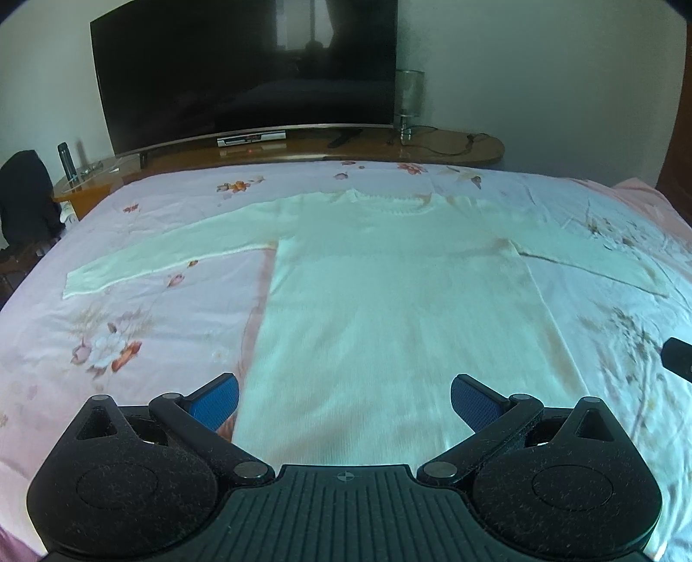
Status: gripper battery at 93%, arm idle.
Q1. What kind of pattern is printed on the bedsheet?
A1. The bedsheet has a floral pattern.

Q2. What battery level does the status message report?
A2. The gripper battery is at 93%.

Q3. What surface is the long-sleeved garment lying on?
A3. A bed with a sheet

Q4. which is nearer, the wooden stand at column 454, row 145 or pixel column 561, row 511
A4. Looks like pixel column 561, row 511.

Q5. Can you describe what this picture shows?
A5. A pale long-sleeved top is spread out on a patterned sheet in front of a black gripper, with a large dark TV on a wooden stand behind it.

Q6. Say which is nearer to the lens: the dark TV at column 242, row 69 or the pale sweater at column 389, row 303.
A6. The pale sweater, I think.

